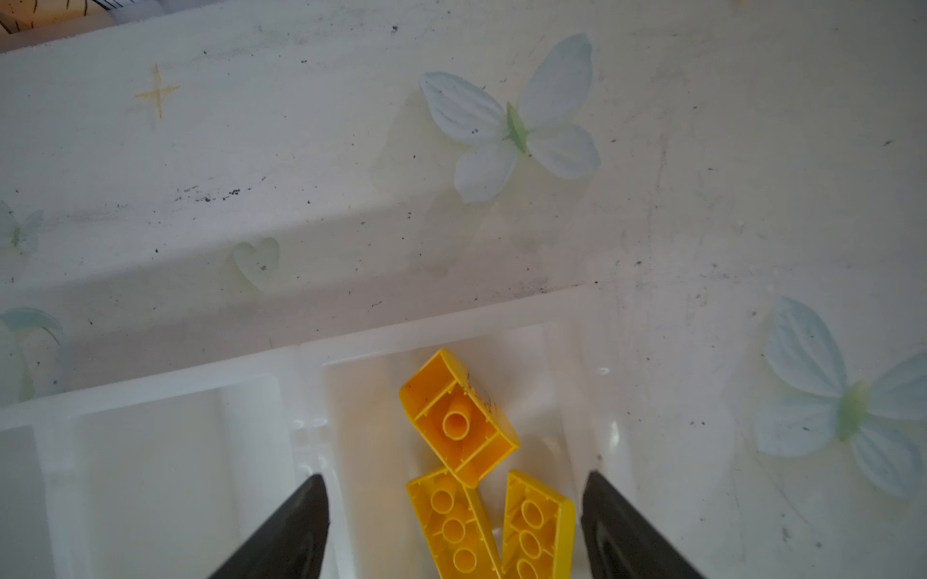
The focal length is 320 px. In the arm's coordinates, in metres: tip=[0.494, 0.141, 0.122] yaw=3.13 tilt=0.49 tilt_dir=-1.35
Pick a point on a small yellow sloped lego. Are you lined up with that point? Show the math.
Small yellow sloped lego: at (449, 507)
Going straight down, the gripper lands at: (473, 415)
Gap right in the image ≈ -0.014 m
Gap up in the image ≈ -0.052 m
Image right, in the arm's axes = (cos(yaw), sin(yaw)) = (cos(3.13), sin(3.13)) = (-1.000, 0.012)
Image up, in the arm's axes = (-sin(yaw), cos(yaw)) = (-0.012, -1.000)
Move = gap right · image right + gap up · image up = -0.014 · (-1.000, 0.012) + (-0.052) · (-0.012, -1.000) = (0.015, 0.052) m
New position = tip + move = (0.494, 0.141) + (0.015, 0.052) = (0.509, 0.193) m
Distance to move = √(0.015² + 0.052²) = 0.054 m
Lined up (within 0.02 m)? 0.054 ≥ 0.02, so no
